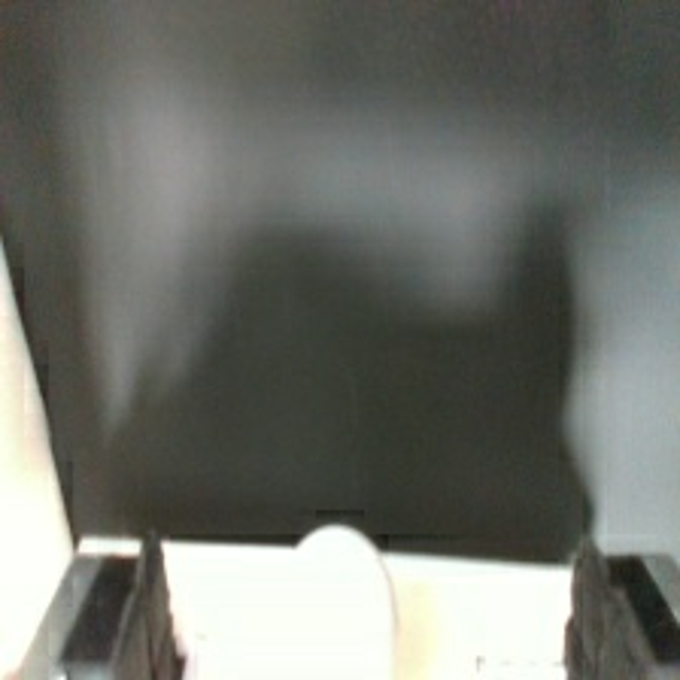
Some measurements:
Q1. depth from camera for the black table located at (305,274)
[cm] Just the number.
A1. 9.0

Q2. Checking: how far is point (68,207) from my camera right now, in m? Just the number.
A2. 0.088

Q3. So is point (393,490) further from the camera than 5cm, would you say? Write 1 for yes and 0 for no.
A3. 1

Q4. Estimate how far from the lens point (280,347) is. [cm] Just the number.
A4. 9.4

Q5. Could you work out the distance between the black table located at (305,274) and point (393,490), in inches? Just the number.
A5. 1.3

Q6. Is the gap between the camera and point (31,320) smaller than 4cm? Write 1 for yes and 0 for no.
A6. 0

